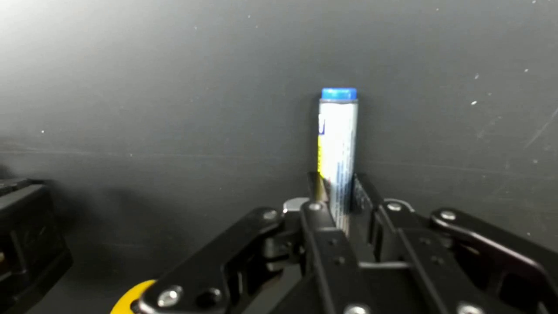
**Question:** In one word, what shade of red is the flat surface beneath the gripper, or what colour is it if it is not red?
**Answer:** Grey

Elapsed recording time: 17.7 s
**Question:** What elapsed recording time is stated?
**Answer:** 17.7 s

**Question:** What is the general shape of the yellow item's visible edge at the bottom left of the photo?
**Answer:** Curved, rounded

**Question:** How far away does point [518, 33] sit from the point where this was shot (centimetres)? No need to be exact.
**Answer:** 16 cm

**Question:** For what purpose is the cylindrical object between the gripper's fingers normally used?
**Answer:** Writing or drawing

